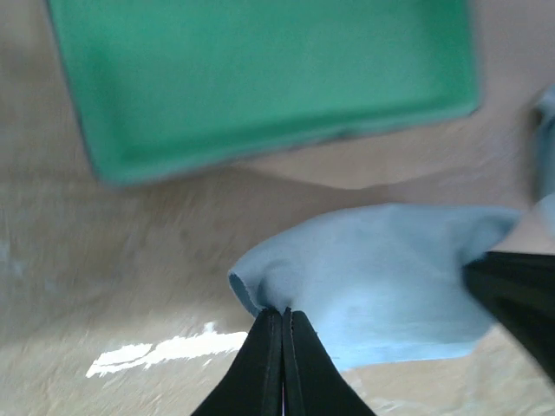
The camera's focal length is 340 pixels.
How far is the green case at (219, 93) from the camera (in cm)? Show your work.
True size ≈ 16.5 cm
Edges: (70, 93), (479, 93)
Apparent size = 479 - 70 = 409 px
Depth = focal length · true size / apparent size = 340 · 16.5 / 409 = 13.7 cm
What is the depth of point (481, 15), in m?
0.17
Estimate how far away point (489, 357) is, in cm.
18.5
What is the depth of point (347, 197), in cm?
15.1
